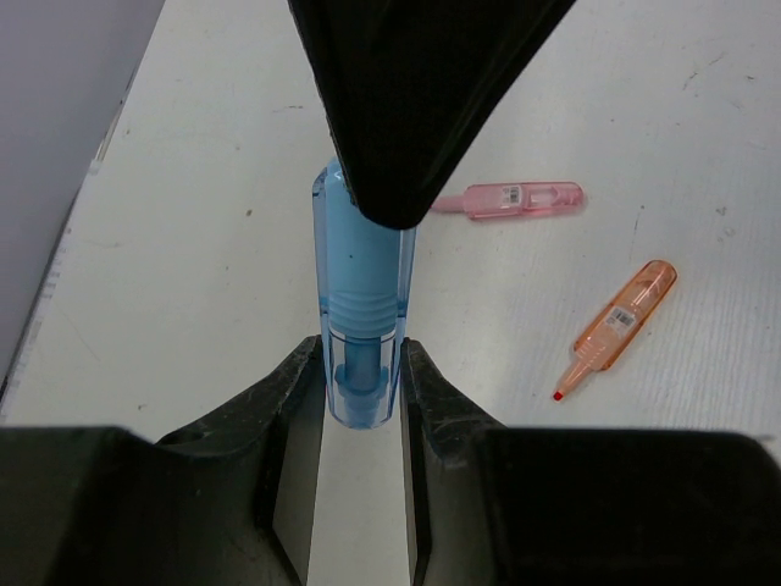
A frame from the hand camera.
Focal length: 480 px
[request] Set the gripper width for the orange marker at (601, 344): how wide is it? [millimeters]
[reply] 26 mm
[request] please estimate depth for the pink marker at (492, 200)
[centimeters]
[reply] 36.3 cm
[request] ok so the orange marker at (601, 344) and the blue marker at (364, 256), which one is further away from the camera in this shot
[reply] the orange marker
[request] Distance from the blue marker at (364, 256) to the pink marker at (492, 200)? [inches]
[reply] 10.4 in
